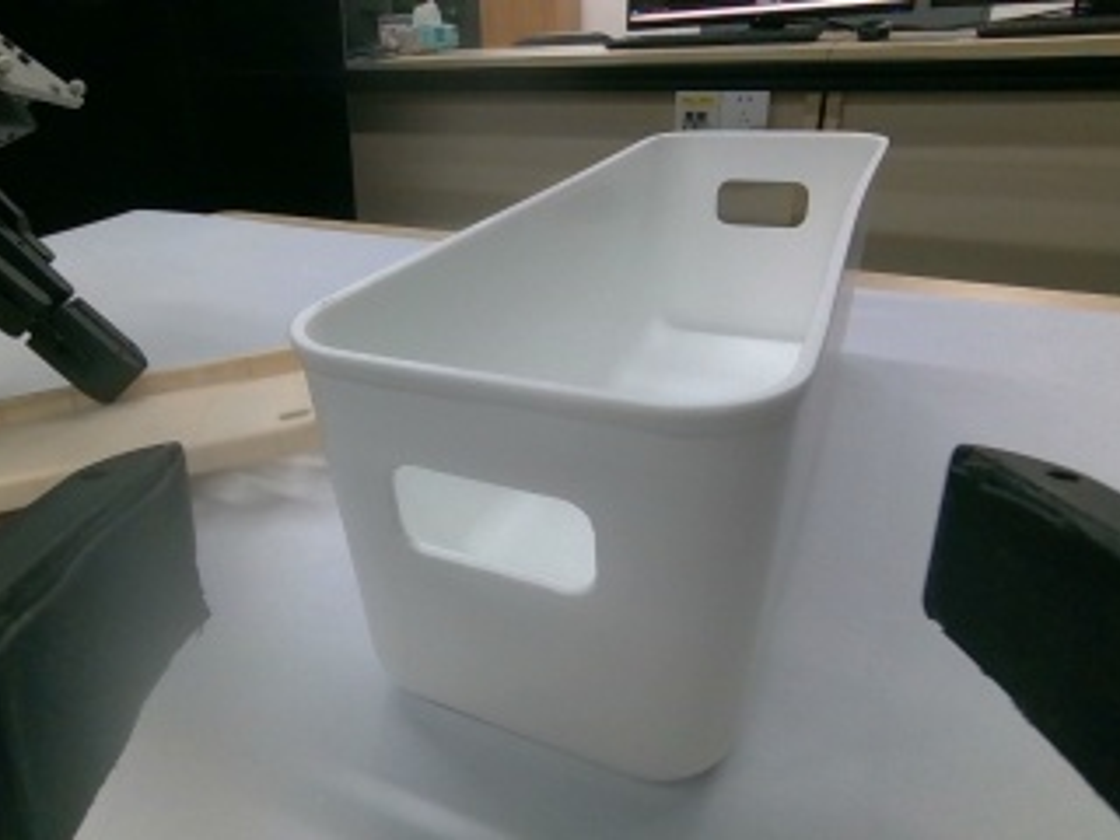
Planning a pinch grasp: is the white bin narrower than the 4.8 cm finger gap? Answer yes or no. No.
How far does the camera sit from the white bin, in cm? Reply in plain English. Along the camera's viewing axis, the white bin is 11.8 cm out.
